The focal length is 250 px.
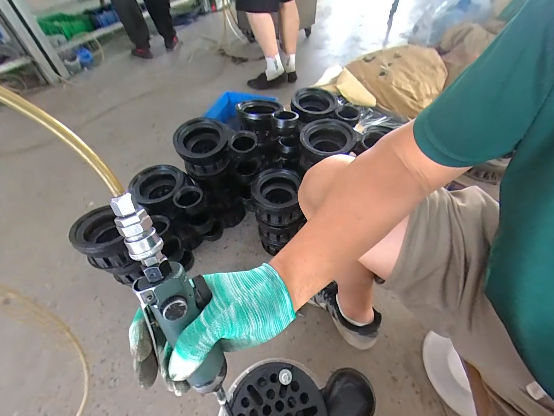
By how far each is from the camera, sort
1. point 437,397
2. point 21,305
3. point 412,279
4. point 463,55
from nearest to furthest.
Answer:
point 412,279, point 437,397, point 21,305, point 463,55

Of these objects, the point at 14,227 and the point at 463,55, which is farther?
the point at 463,55

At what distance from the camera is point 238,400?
346 millimetres

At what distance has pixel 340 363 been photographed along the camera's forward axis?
64.1cm

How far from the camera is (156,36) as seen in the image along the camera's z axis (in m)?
2.129

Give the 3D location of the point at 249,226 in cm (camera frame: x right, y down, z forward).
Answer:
(-10.0, 6.6, 90.8)

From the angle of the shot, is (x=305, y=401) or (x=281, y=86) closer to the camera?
(x=305, y=401)

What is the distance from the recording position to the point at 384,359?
639mm

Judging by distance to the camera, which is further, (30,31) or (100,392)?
(30,31)

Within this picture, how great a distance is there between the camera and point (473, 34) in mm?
1132

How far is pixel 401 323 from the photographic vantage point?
0.679 metres

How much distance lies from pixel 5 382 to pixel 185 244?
1.703ft

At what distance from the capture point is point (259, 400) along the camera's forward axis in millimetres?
345

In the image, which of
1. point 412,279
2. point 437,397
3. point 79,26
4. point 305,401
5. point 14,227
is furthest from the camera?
point 79,26

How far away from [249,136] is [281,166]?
0.568 ft

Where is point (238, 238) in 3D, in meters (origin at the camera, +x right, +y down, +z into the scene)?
(-0.136, 0.107, 0.874)

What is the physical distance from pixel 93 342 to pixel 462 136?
90.2cm

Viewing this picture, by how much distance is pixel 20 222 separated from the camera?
958 mm

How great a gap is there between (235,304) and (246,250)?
24.71 inches

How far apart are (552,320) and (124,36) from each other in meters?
2.427

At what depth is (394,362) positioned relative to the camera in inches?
24.89

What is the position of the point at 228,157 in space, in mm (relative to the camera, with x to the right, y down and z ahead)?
(-133, -139, 678)

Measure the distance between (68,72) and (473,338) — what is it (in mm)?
2200
